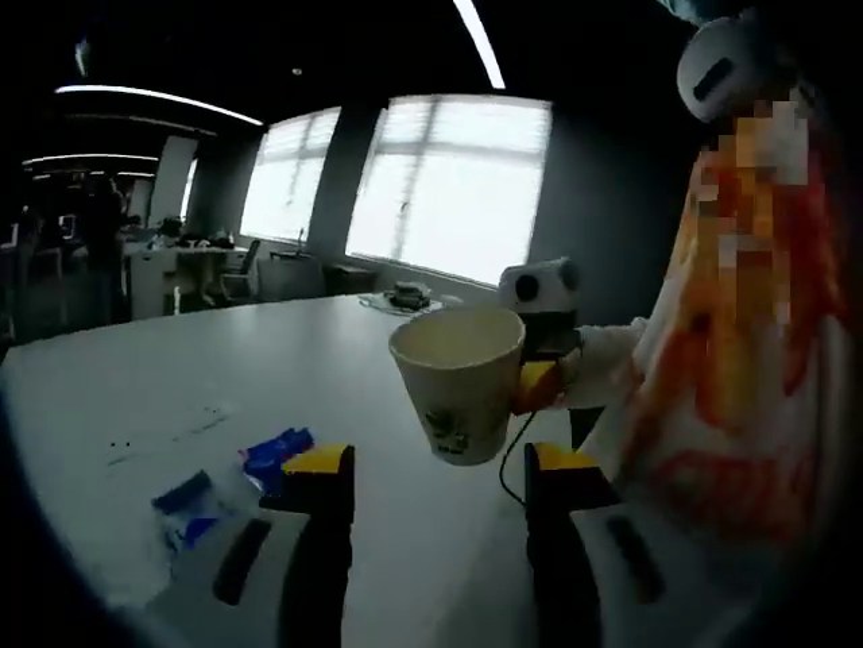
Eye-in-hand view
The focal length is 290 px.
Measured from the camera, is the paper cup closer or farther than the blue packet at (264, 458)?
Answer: Closer.
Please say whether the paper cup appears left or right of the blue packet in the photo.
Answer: Right.
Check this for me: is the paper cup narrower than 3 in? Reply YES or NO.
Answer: YES.
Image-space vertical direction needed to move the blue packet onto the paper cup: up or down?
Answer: Up.
